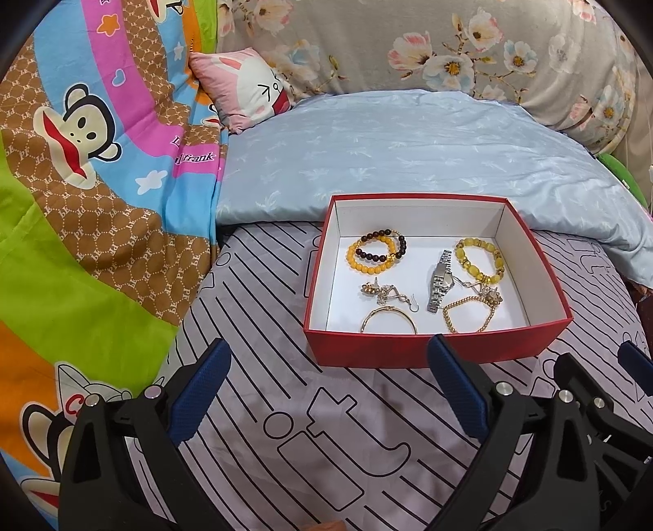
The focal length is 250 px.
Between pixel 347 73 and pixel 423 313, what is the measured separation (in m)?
0.980

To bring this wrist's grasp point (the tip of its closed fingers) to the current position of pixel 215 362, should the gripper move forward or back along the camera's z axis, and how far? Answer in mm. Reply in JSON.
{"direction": "back", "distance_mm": 45}

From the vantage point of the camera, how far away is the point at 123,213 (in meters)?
0.288

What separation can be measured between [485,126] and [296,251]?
27.15 inches

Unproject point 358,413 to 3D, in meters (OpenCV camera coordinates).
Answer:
(0.026, 0.121, 0.179)

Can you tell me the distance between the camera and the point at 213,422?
17.9 cm

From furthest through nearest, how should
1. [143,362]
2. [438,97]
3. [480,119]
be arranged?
[438,97], [480,119], [143,362]

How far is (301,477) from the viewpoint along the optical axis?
14.5 cm

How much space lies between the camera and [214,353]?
3.39 inches

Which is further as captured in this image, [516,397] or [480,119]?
[480,119]

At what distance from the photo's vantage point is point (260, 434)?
17.2 cm

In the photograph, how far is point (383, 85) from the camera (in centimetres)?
80.8

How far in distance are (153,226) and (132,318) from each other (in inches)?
5.62

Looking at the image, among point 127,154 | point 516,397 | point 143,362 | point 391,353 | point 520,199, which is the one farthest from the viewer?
point 127,154

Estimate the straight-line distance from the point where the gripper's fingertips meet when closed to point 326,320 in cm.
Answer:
11.3

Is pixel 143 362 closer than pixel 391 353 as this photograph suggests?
No

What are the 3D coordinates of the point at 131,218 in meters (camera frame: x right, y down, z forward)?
(-0.297, -0.072, 0.293)

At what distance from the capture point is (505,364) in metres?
0.178

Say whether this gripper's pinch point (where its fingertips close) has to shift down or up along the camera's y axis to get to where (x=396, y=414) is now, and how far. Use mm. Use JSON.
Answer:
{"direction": "down", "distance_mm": 87}

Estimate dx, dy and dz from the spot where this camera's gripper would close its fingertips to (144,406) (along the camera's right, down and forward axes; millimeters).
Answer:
(-53, 6, -81)

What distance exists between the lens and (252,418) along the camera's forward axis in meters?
0.183

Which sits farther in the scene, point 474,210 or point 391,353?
point 474,210

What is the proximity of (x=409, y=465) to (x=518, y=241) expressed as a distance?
0.849 ft

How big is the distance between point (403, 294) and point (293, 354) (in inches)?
5.06

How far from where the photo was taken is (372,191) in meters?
0.344

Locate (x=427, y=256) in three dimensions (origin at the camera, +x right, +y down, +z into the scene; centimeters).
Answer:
(12.1, -1.1, 28.7)

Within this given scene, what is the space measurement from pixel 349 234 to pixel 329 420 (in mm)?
226
